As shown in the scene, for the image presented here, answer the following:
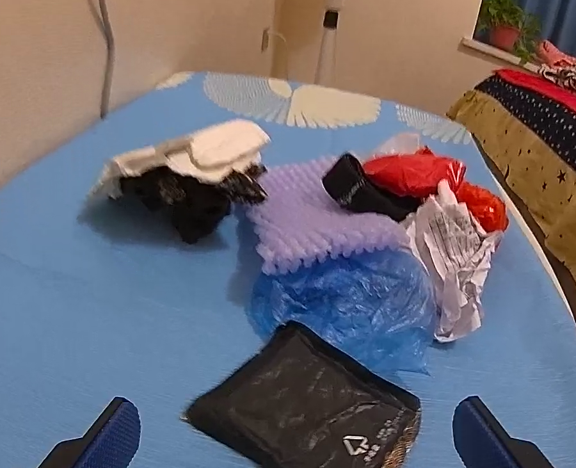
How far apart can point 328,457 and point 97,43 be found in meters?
0.45

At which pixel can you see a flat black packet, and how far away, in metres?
(308, 435), 0.143 metres

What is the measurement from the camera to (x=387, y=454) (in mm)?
138

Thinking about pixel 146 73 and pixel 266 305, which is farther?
pixel 146 73

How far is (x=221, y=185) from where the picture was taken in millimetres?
229

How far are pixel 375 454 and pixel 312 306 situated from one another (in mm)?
81

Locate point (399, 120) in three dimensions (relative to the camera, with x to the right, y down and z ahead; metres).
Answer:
(0.161, -0.170, 0.551)

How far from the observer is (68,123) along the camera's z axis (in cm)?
36.7

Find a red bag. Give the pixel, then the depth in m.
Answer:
[426,173], 0.259 m

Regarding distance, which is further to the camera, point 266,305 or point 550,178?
point 550,178

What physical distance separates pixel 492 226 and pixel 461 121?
1.06 metres

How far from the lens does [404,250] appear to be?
0.22 m

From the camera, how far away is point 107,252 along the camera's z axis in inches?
9.21

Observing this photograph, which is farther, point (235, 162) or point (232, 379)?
point (235, 162)

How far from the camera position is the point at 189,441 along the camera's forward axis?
0.14m

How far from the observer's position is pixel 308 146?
425 millimetres

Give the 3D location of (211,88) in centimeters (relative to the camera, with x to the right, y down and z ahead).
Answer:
(-11.4, -22.1, 56.1)

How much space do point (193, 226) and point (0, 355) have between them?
0.14 m

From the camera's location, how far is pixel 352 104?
22.57 inches
